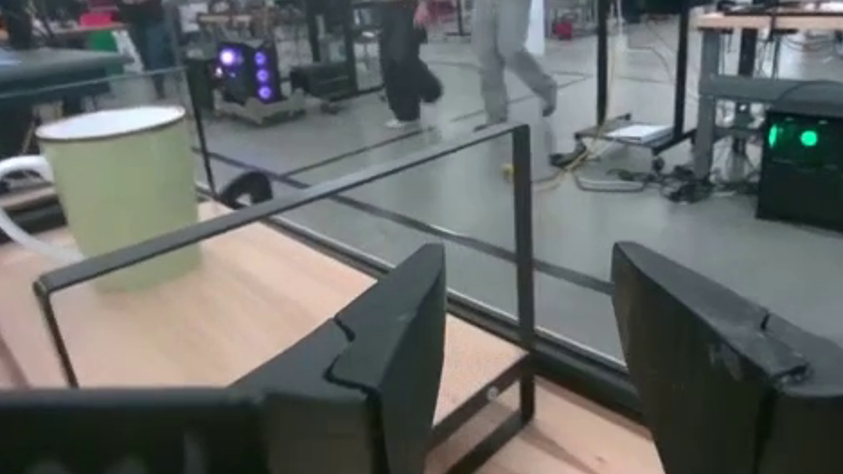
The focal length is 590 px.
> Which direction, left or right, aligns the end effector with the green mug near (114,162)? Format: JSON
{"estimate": "left"}
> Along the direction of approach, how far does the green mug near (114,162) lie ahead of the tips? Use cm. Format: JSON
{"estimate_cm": 26.5}
